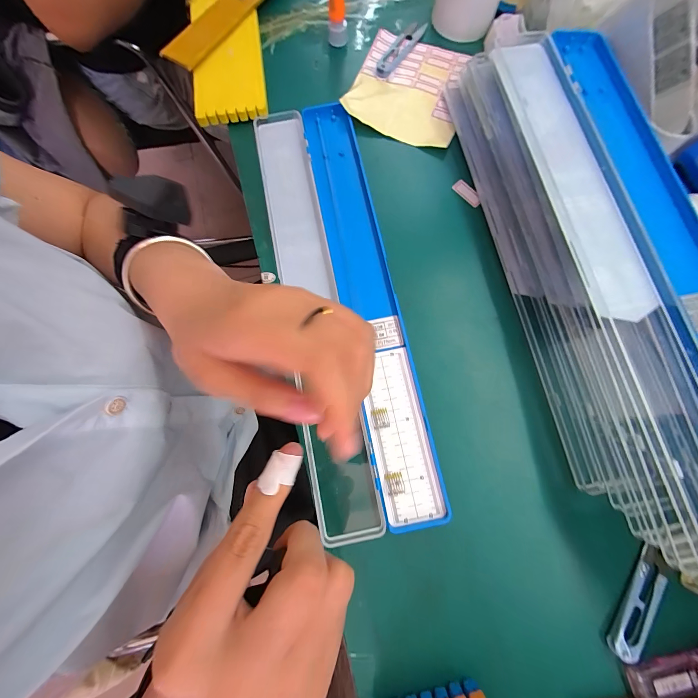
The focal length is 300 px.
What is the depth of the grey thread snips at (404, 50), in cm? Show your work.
Opposite edges: (426, 22), (379, 77)
Actual span: about 9.9 cm
Apparent span = sqrt((426 - 379)^2 + (77 - 22)^2) = 72 px
Depth = focal length * actual span / apparent span = 300 * 9.9 / 72 = 41.2 cm
